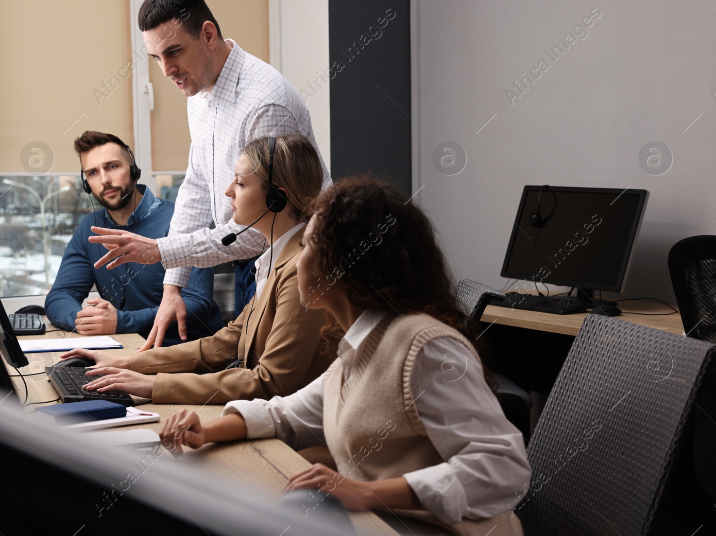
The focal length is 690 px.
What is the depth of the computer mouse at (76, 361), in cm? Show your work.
Edges: (57, 362), (95, 363)
Real span ≈ 9.4 cm
Span in the image = √((95 - 57)² + (363 - 362)²) = 38 px
Distance from the camera = focal length × real span / span in the image = 690 × 9.4 / 38 = 170.7 cm
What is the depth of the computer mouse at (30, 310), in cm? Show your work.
Edges: (14, 311), (45, 313)
Real span ≈ 12.3 cm
Span in the image = √((45 - 14)² + (313 - 311)²) = 31 px
Distance from the camera = focal length × real span / span in the image = 690 × 12.3 / 31 = 273.8 cm
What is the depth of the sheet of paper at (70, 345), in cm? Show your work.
Edges: (20, 346), (117, 341)
Real span ≈ 28.8 cm
Span in the image = √((117 - 20)² + (346 - 341)²) = 97 px
Distance from the camera = focal length × real span / span in the image = 690 × 28.8 / 97 = 204.9 cm
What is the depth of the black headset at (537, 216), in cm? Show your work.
Edges: (548, 186), (533, 226)
Real span ≈ 17.7 cm
Span in the image = √((548 - 533)² + (226 - 186)²) = 43 px
Distance from the camera = focal length × real span / span in the image = 690 × 17.7 / 43 = 284.0 cm
